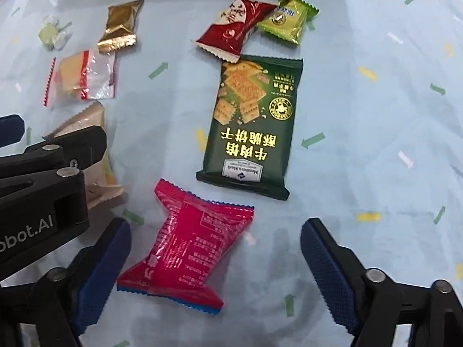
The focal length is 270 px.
**gripper aperture needed for the green packet @ column 251, row 129? (Unit: inches) Tell me briefly.**
Around 1.8 inches, I'd say.

**From this vantage point, how far off is the red packet @ column 225, row 38? (Unit: inches) Tell me briefly.**
Roughly 6.1 inches.

**What's the depth to the green packet @ column 251, row 129? (Unit: inches) Tell me briefly.**
It's roughly 5.8 inches from the lens.

**Straight-line distance, the red packet @ column 225, row 38 to the white cloth @ column 402, row 87? (Unit: inches) Tell me briefly.**
Around 5.1 inches, point to point.

